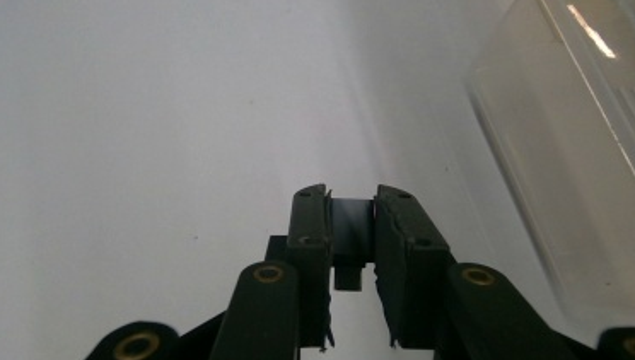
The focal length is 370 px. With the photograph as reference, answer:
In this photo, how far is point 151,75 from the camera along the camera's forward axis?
0.20 meters

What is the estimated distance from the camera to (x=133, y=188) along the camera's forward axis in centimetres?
17.9

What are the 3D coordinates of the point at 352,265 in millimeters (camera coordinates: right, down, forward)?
(8, 20, 86)

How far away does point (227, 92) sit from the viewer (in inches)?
7.65

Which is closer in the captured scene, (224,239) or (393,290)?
(393,290)

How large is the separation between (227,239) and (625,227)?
0.19 meters

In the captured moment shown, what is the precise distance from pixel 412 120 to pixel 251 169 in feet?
0.28

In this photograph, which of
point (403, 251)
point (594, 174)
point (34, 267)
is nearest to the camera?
point (403, 251)

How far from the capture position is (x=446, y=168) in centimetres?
18.7

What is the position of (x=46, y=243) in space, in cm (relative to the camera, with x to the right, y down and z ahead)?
(-12.7, 3.0, 17.1)

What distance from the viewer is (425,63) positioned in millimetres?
203

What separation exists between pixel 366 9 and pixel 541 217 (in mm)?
144

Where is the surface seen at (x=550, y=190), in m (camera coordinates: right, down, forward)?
(0.116, 0.005, 0.186)

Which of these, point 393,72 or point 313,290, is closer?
point 313,290

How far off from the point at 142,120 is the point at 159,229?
58 millimetres

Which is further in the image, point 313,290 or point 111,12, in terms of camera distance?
point 111,12

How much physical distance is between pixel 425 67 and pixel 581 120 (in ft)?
0.28

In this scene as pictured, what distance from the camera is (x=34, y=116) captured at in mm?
187

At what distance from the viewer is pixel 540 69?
204 mm

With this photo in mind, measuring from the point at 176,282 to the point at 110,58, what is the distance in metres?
0.12

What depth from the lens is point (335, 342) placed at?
6.40 inches

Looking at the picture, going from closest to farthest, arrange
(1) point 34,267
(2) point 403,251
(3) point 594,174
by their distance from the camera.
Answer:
(2) point 403,251, (1) point 34,267, (3) point 594,174

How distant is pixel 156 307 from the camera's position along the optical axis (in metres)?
0.17
